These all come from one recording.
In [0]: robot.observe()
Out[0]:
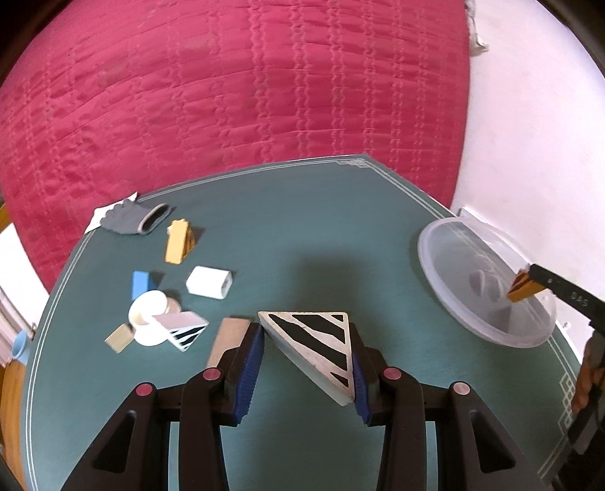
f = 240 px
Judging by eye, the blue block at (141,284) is 24.2 centimeters from the camera.
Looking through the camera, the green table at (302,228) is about 35.1 centimeters away.
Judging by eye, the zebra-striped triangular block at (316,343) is 9.5 centimeters from the camera.
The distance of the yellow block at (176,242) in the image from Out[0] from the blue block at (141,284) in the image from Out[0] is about 8.0 centimeters.
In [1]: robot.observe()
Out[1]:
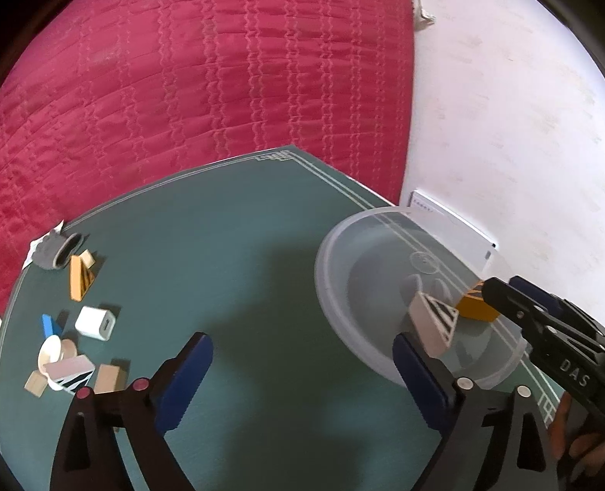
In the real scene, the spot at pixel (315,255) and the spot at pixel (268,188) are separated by 18.7 centimeters, point to point.
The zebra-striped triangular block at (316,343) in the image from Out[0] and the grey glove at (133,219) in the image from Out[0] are 44.6 centimeters apart.
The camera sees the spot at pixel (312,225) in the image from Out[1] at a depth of 30.6 centimeters.
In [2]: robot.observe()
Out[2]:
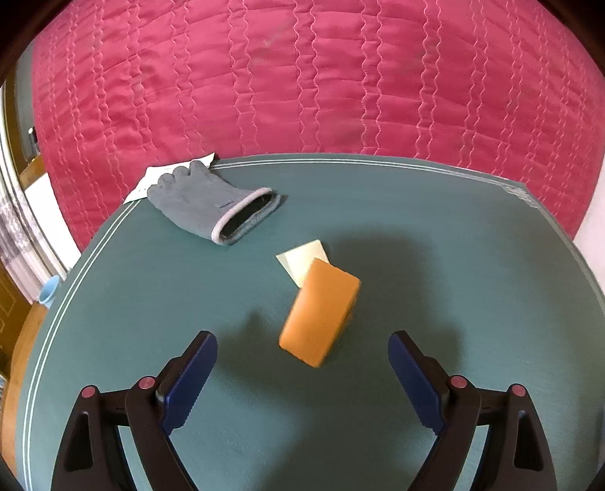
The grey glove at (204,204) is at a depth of 23.7 centimeters.
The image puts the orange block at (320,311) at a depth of 12.7 centimeters.
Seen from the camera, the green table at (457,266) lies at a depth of 18.2 centimeters.
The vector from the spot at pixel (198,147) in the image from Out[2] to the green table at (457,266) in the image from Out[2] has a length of 41.3 centimeters.
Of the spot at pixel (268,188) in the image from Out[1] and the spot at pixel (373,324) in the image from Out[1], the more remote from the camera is the spot at pixel (268,188) in the image from Out[1].
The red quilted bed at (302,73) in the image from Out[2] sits 29.3 centimeters from the camera.
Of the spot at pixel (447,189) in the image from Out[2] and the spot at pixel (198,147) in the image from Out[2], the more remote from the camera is the spot at pixel (198,147) in the image from Out[2].
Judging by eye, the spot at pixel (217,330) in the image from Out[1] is 18.9 centimeters from the camera.
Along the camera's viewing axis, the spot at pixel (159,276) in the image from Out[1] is 24.0 centimeters out.
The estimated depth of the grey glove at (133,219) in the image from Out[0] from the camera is 37.6 centimeters.
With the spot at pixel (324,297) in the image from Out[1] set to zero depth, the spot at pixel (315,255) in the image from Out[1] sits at 8.6 centimeters.
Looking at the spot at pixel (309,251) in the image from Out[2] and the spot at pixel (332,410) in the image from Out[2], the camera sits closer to the spot at pixel (332,410) in the image from Out[2].
